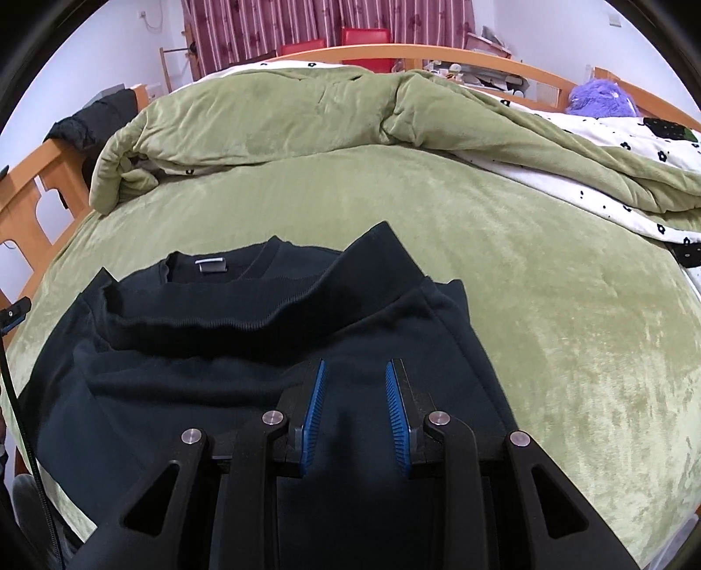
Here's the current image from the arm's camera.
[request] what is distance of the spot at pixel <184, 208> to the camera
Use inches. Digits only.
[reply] 16.9
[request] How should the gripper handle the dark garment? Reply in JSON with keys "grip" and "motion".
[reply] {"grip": "pinch a fold of fabric gently", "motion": "lift slowly and avoid snagging the bedding"}
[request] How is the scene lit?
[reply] Bright, fairly even indoor light
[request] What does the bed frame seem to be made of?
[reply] Light orange-brown wood
